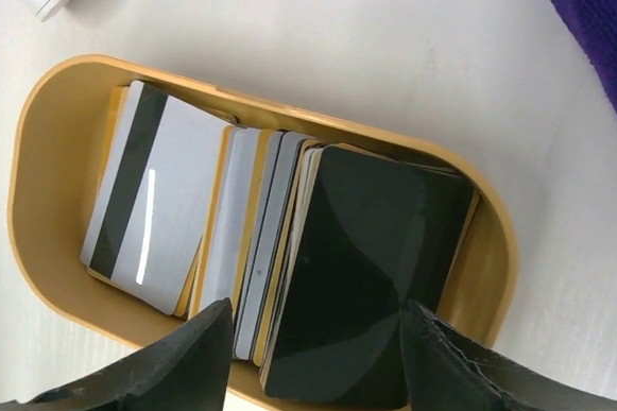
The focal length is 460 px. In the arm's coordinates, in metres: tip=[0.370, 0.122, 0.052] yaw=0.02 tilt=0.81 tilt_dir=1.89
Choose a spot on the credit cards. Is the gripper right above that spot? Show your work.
Credit cards: at (275, 244)
Going straight down, the gripper lands at: (318, 305)
Offset right in the picture ≈ -0.018 m
Offset up in the picture ≈ 0.019 m
Picture right, in the arm's axes = (cos(yaw), sin(yaw)) = (cos(0.02), sin(0.02)) = (1.000, 0.020)
Picture up, in the arm's axes = (-sin(yaw), cos(yaw)) = (-0.020, 1.000)
Move = offset right × picture right + offset up × picture up = -0.018 × (1.000, 0.020) + 0.019 × (-0.020, 1.000) = (-0.018, 0.019) m
Goal = tip + move = (0.370, 0.122) + (-0.018, 0.019) = (0.352, 0.141) m
Length of the move = √((-0.018)² + 0.019²) = 0.026 m
Lined up (within 0.02 m)? 0.026 ≥ 0.02, so no
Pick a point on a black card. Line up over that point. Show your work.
Black card: at (365, 275)
Going straight down, the gripper lands at: (318, 305)
Offset right in the picture ≈ 0.015 m
Offset up in the picture ≈ 0.011 m
Picture right, in the arm's axes = (cos(yaw), sin(yaw)) = (cos(0.02), sin(0.02)) = (1.000, 0.020)
Picture up, in the arm's axes = (-sin(yaw), cos(yaw)) = (-0.020, 1.000)
Move = offset right × picture right + offset up × picture up = 0.015 × (1.000, 0.020) + 0.011 × (-0.020, 1.000) = (0.015, 0.011) m
Goal = tip + move = (0.370, 0.122) + (0.015, 0.011) = (0.385, 0.133) m
Length of the move = √(0.015² + 0.011²) = 0.019 m
Lined up before moving (within 0.02 m)? 0.019 < 0.02, so yes
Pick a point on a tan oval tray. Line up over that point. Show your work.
Tan oval tray: at (53, 192)
Going straight down, the gripper lands at: (318, 305)
Offset right in the picture ≈ -0.119 m
Offset up in the picture ≈ 0.037 m
Picture right, in the arm's axes = (cos(yaw), sin(yaw)) = (cos(0.02), sin(0.02)) = (1.000, 0.020)
Picture up, in the arm's axes = (-sin(yaw), cos(yaw)) = (-0.020, 1.000)
Move = offset right × picture right + offset up × picture up = -0.119 × (1.000, 0.020) + 0.037 × (-0.020, 1.000) = (-0.120, 0.035) m
Goal = tip + move = (0.370, 0.122) + (-0.120, 0.035) = (0.250, 0.157) m
Length of the move = √((-0.120)² + 0.035²) = 0.125 m
Lined up before moving (within 0.02 m)? 0.125 ≥ 0.02, so no
